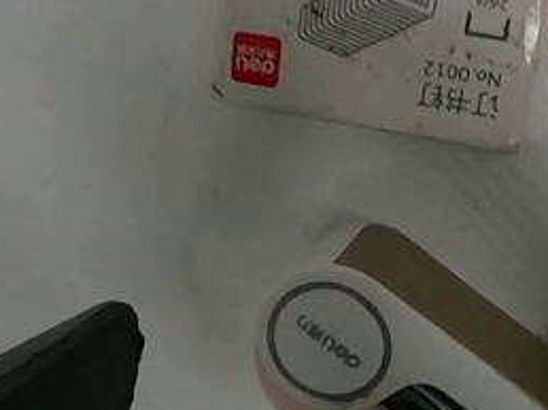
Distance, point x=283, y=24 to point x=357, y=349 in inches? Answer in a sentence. The actual distance between point x=283, y=24 and point x=357, y=349 is close to 2.2 in.
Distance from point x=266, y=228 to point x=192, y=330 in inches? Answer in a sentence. The straight-line distance between point x=192, y=330 and point x=266, y=228 is 1.1 in.
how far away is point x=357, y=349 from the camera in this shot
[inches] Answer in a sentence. In this image, the depth of point x=357, y=349 is roughly 5.3 in.
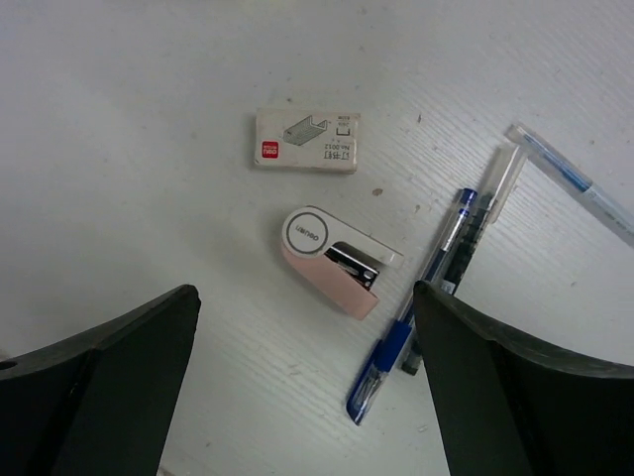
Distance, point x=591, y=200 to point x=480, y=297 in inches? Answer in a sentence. The actual distance between point x=591, y=200 and point x=480, y=297 is close to 3.3 in.
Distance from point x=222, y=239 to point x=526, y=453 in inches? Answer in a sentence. The straight-line distance between point x=526, y=453 and point x=222, y=239 is 7.1 in.
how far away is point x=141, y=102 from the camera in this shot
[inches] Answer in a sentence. In this image, the depth of point x=141, y=102 is roughly 8.4 in.
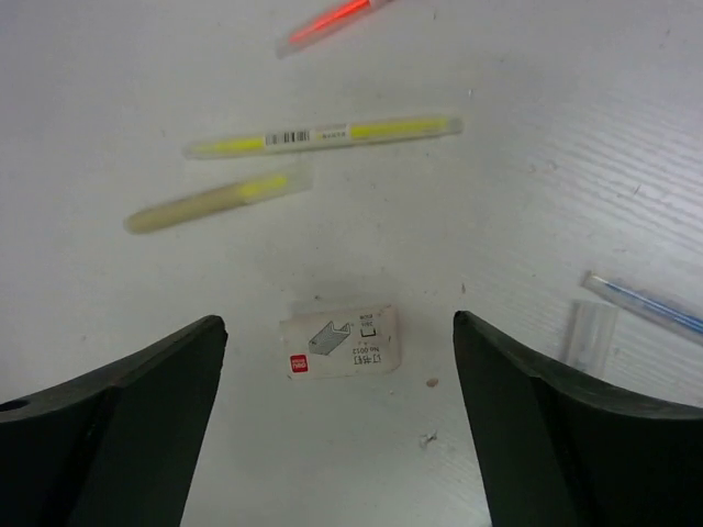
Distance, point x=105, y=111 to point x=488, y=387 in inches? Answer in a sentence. The actual distance between point x=105, y=111 and point x=488, y=387 is close to 10.9 in.
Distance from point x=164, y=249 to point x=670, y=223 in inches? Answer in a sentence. The straight-line distance between point x=670, y=223 and point x=164, y=249 is 9.9 in.
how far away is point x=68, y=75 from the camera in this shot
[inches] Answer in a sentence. In this image, the depth of point x=68, y=75 is roughly 11.0 in.
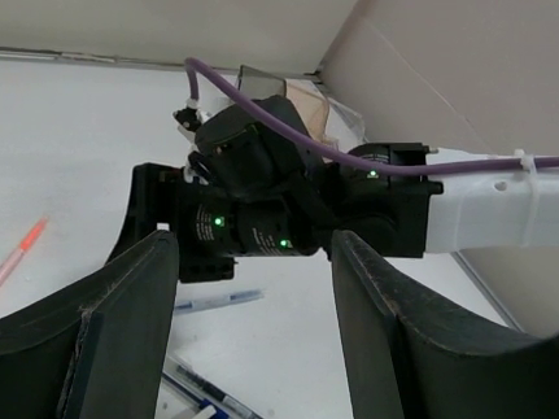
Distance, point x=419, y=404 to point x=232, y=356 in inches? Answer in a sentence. The actual distance between point x=419, y=404 and point x=232, y=356 is close to 19.3 in.
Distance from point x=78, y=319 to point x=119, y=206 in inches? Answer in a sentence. The straight-line distance between point x=119, y=206 and point x=78, y=319 is 20.8 in.
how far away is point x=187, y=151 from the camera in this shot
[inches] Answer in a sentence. In this image, the depth of point x=187, y=151 is roughly 28.1 in.
